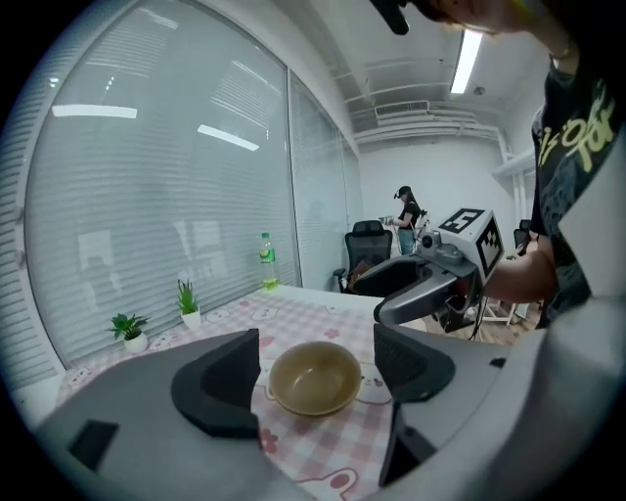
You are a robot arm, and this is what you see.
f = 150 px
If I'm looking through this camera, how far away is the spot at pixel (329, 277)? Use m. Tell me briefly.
About 1.36 m.
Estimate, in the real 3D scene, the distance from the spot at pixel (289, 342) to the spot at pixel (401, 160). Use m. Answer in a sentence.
That's roughly 3.42 m.
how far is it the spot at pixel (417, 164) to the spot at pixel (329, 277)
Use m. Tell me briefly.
Around 2.84 m, point to point.
